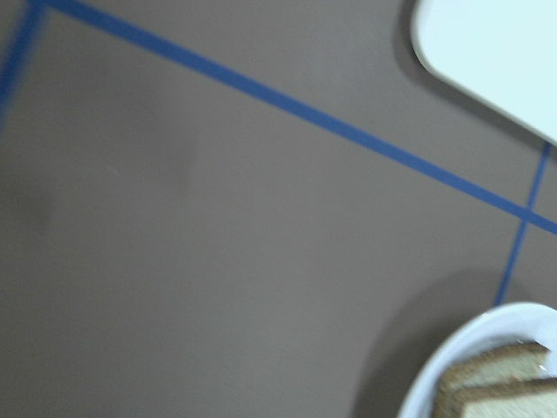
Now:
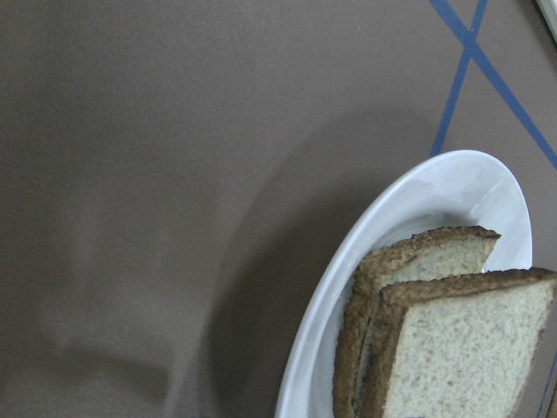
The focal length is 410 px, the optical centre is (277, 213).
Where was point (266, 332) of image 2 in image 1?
[386, 406]
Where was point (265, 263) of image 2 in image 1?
[384, 369]
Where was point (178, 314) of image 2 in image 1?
[340, 396]
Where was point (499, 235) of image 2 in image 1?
[548, 349]
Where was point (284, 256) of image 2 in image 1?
[395, 365]
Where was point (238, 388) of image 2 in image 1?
out of view
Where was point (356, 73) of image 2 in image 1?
[436, 260]
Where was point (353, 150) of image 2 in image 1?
[437, 302]
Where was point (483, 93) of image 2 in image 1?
[543, 242]
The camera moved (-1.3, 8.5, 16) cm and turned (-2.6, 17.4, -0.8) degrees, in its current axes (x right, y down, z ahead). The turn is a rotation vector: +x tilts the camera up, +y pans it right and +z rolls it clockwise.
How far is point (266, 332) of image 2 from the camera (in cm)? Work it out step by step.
Same point in image 1: (386, 406)
Lens distortion: small
Without the rotation = (386, 406) rotated by (2.6, -17.4, 0.8) degrees = (256, 379)
Disparity in y = 379 - 332 = 47 px
Pixels from centre = 379 - 213 = 166 px
Depth = (focal length × move down - pixels from centre × move ahead) / disparity = (410 × 8.5 - 166 × 16) / 47 = (3485 - 2656) / 47 = 829 / 47 = 17.6 cm
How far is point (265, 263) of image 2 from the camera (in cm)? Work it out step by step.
Same point in image 1: (384, 369)
Lens distortion: small
Without the rotation = (384, 369) rotated by (2.6, -17.4, 0.8) degrees = (255, 344)
Disparity in y = 344 - 263 = 81 px
Pixels from centre = 344 - 213 = 131 px
Depth = (focal length × move down - pixels from centre × move ahead) / disparity = (410 × 8.5 - 131 × 16) / 81 = (3485 - 2096) / 81 = 1389 / 81 = 17.1 cm
